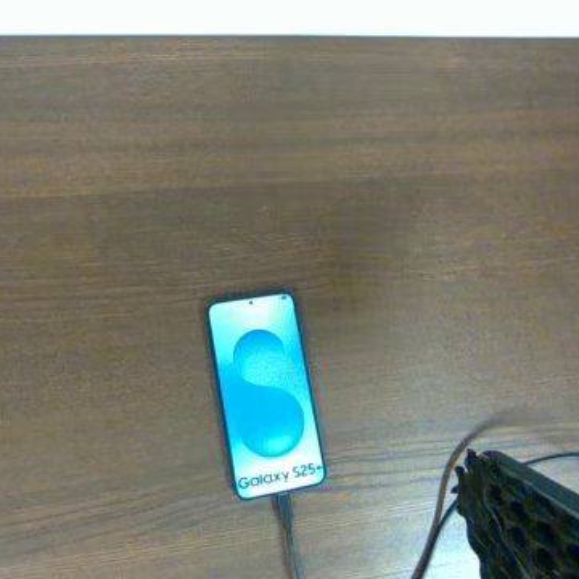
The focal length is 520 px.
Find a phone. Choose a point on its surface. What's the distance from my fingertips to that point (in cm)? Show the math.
Where the fingertips would meet: pixel (226, 474), depth ≈ 9.5 cm
Phone: pixel (267, 401), depth ≈ 42.2 cm
Ahead = object depth − fingertip depth = 42.2 − 9.5 = 32.7 cm
Right of the fingertips ≈ 3.0 cm
Down from the fingertips ≈ 5.6 cm
Total distance = √(ahead² + right² + down²) = √(32.7² + 3.0² + 5.6²) = 33.3 cm
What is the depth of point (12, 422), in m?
0.397
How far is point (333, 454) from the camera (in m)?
0.433
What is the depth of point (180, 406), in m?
0.420
